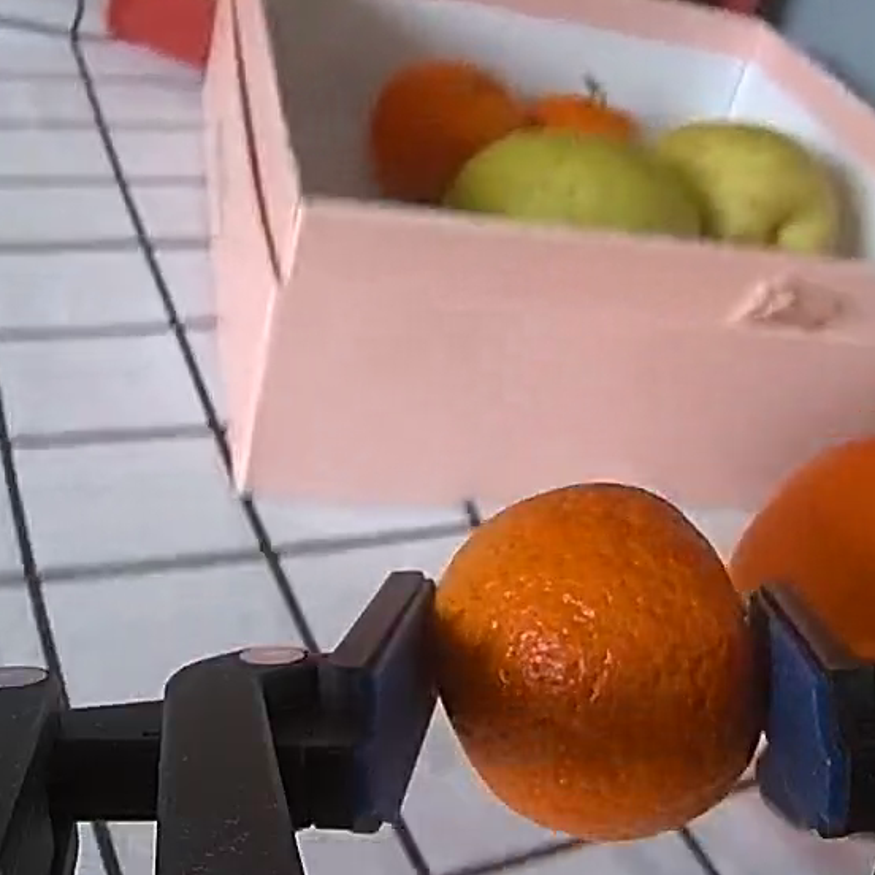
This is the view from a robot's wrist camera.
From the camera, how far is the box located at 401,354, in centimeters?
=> I'd estimate 22.9 cm.
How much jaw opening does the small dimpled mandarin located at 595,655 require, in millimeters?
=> I'd put it at 36 mm.
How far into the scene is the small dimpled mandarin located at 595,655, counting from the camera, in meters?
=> Close to 0.125 m.
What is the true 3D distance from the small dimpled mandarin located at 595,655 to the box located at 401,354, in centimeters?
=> 11.4 cm or so.
